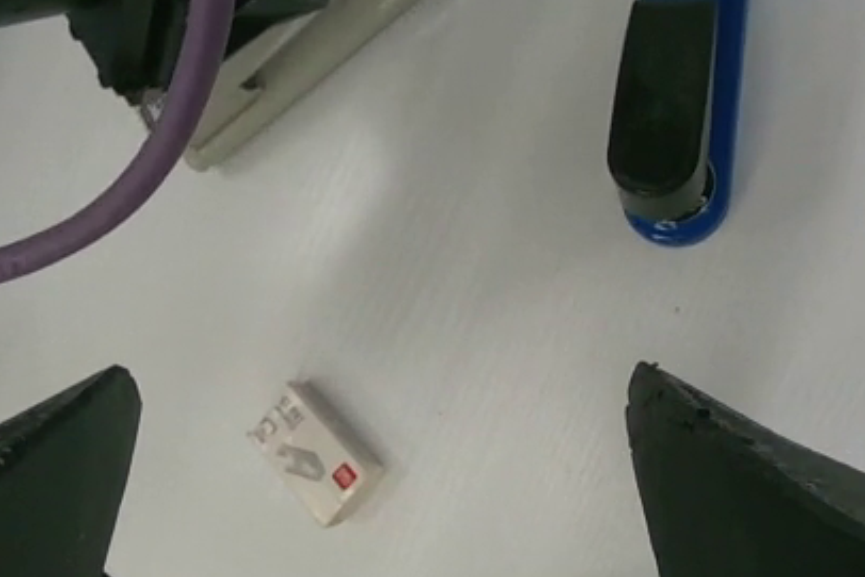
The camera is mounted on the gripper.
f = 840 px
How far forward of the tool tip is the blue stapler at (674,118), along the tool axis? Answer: 11.2 centimetres
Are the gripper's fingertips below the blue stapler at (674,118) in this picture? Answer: Yes
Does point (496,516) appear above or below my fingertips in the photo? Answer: Below
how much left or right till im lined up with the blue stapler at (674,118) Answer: Right by 8.4 centimetres
